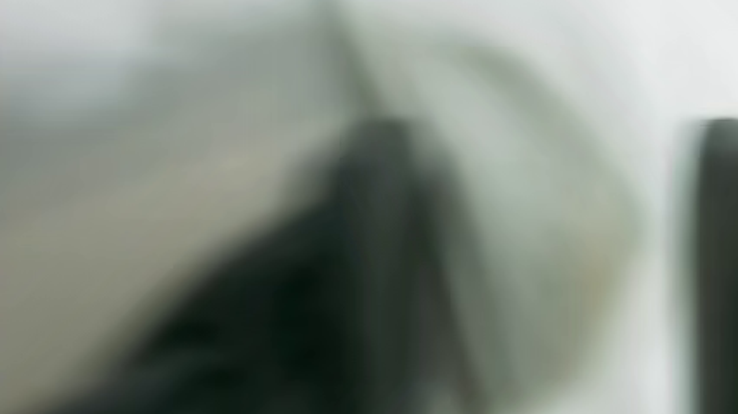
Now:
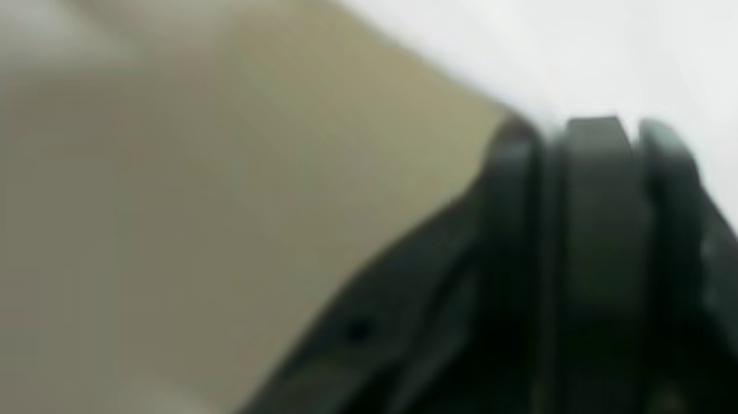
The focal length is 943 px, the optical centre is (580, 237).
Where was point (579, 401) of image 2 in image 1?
moved
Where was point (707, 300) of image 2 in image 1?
on the gripper
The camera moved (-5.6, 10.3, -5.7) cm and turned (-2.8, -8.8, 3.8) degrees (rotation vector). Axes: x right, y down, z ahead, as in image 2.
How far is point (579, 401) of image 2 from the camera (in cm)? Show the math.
Match in image 1: it moved, so can't triangulate
Depth ≈ 9.4 cm
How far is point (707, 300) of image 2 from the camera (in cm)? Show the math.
Match in image 1: it moves with the camera, so can't triangulate
Depth ≈ 8.9 cm
